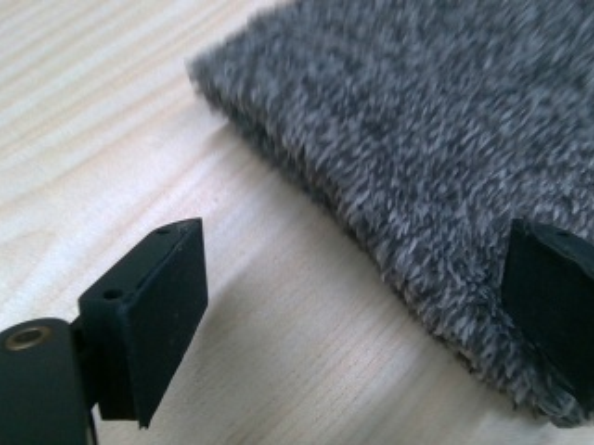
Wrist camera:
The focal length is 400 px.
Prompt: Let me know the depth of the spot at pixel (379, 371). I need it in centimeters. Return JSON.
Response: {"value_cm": 10.4}

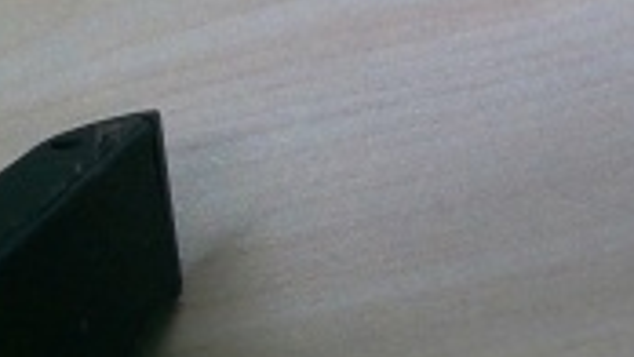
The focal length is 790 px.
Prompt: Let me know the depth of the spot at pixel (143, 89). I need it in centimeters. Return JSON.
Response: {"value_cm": 11.6}

